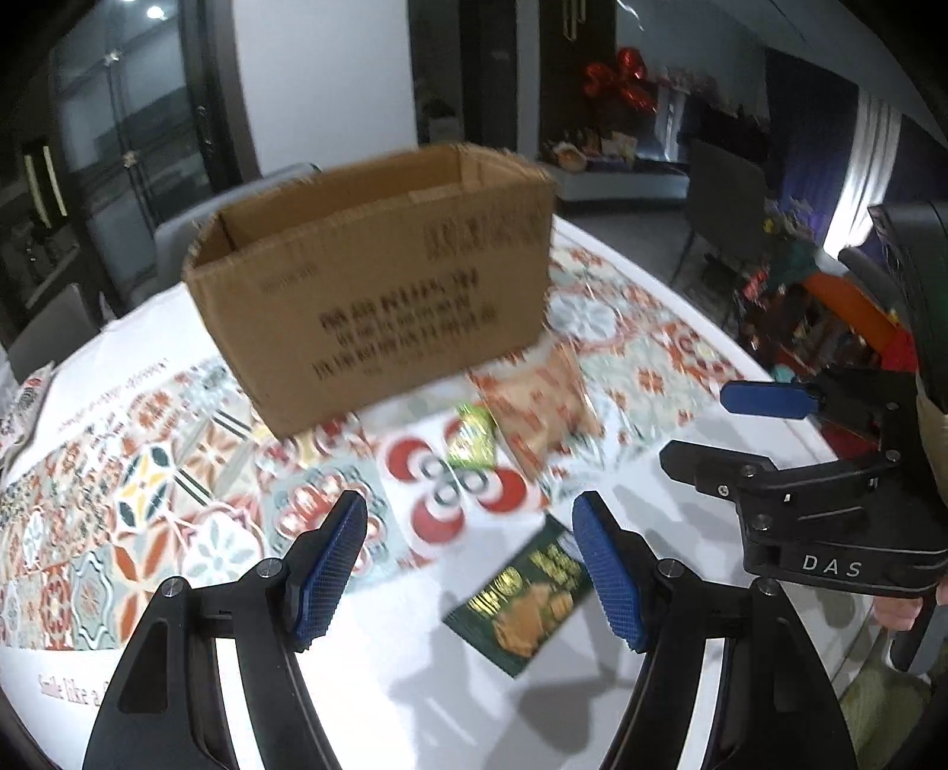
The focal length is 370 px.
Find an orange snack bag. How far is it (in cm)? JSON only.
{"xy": [543, 408], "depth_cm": 22.1}
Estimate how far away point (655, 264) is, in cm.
181.7
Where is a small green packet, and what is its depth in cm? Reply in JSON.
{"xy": [471, 438], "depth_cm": 24.1}
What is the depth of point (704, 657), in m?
0.15
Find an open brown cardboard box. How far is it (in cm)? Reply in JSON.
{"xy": [374, 289], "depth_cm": 19.9}
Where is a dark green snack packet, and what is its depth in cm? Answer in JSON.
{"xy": [525, 599], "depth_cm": 17.3}
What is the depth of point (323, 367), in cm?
22.3
